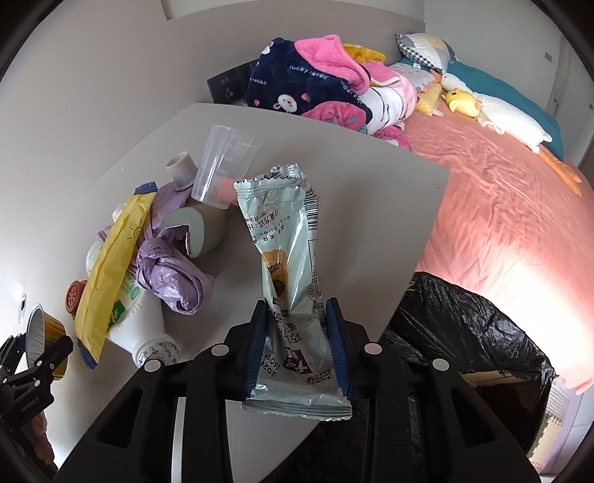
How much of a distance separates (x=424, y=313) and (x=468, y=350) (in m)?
0.105

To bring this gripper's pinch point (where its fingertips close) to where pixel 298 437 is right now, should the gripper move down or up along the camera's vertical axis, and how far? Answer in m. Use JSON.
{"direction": "down", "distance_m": 0.080}

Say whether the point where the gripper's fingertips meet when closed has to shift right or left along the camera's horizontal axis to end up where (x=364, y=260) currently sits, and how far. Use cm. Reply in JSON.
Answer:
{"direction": "right", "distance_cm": 4.8}

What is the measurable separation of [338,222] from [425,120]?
0.925 meters

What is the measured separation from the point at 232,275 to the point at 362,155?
17.6 cm

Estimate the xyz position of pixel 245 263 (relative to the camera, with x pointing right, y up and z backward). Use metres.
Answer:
(-0.040, -0.010, -0.172)

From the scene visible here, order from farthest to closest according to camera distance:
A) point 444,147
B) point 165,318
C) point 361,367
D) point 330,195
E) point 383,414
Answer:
point 444,147
point 330,195
point 165,318
point 361,367
point 383,414

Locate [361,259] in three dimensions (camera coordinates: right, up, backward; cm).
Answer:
(4.7, -0.7, -16.3)

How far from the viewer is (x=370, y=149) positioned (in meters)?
0.227

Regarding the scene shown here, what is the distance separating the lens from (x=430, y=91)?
2.670ft

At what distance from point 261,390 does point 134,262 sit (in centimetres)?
13.0

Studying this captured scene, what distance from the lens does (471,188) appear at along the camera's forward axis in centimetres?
54.3

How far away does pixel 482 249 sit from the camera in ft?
1.660

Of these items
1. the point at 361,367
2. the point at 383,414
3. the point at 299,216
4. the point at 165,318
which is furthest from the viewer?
the point at 165,318

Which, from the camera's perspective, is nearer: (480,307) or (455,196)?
(480,307)

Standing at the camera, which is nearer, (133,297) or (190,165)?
(133,297)

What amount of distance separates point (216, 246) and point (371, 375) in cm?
15.5

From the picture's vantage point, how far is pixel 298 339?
110 millimetres

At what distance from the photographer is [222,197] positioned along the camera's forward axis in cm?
16.3

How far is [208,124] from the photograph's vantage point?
30.7 centimetres

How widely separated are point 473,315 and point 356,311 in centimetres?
19.8

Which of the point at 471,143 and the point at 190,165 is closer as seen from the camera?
the point at 190,165

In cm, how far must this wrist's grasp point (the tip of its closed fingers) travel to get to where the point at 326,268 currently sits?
4.6

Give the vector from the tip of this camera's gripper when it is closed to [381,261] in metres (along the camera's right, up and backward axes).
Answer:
(0.061, 0.028, -0.032)

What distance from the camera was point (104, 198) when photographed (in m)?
0.258

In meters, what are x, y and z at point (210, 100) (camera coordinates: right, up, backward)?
(-0.198, 0.342, -0.413)

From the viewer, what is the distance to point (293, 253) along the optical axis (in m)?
0.119
